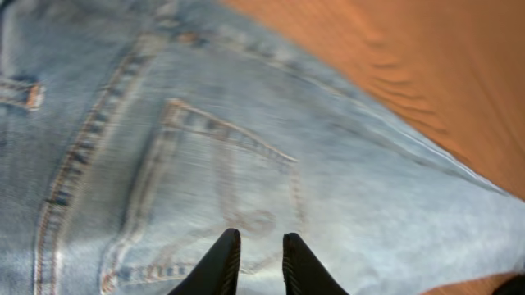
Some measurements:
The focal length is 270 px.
How far is the back pocket at (217, 180) laterally from where the fingertips are in m? Tell me briefly.
Best guess: 0.035 meters left.

How far in front of the end effector tip, along its axis, is the back pocket at (217, 180) in m? Tell me briefly.
0.107 meters ahead.

